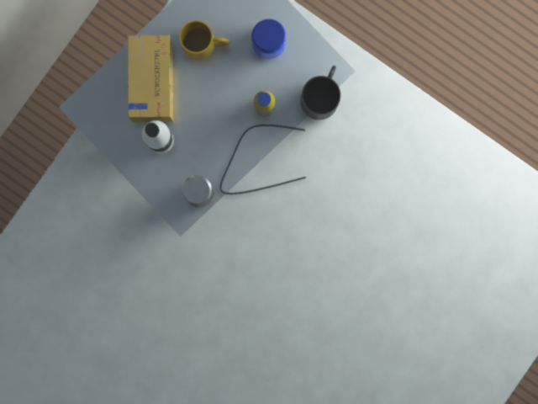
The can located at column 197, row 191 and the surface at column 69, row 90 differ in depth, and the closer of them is the can located at column 197, row 191.
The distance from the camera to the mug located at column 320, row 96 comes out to 2.99 m.
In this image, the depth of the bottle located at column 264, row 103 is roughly 2.86 m.
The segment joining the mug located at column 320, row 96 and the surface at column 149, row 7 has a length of 0.96 m.
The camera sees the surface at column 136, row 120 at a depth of 2.96 m.
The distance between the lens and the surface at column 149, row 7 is 3.77 m.
